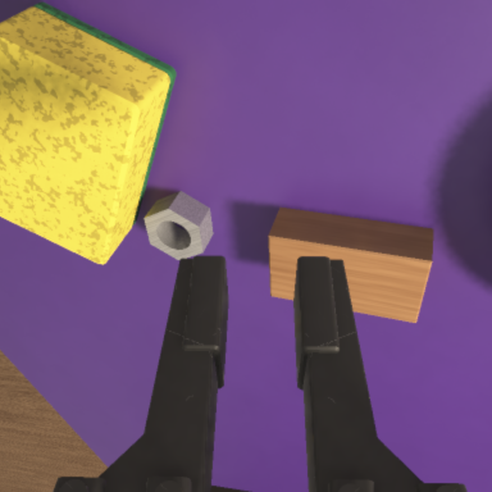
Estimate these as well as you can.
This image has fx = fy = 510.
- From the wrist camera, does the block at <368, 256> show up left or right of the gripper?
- Confirmed: right.
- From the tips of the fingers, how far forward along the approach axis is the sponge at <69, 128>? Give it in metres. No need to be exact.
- Looks like 0.11 m.
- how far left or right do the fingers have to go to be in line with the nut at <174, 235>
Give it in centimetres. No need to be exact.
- Roughly 5 cm to the left.
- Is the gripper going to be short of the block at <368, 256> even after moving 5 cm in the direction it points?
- yes
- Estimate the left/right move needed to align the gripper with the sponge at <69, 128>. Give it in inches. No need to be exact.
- For the sponge at <69, 128>: 3 in to the left.
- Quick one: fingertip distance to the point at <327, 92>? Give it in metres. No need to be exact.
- 0.12 m from the fingertips.
